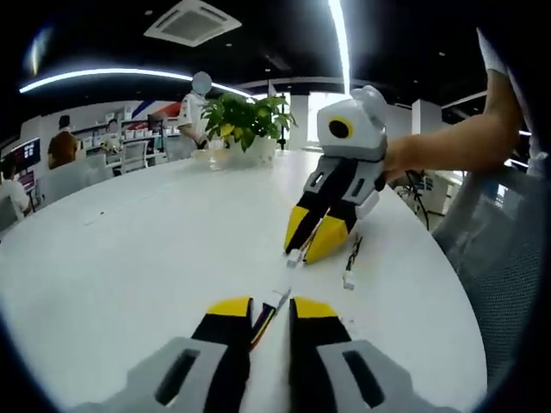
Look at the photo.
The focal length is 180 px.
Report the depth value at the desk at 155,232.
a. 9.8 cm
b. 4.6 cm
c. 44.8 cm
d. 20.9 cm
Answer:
d
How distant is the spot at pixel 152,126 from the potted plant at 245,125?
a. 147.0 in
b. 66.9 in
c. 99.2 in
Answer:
a
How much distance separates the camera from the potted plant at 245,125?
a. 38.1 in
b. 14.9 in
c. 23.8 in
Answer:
c
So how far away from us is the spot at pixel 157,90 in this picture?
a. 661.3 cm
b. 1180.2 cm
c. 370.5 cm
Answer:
c
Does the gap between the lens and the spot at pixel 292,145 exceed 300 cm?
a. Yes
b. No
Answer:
a
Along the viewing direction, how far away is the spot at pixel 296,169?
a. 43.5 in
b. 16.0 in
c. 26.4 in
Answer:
c
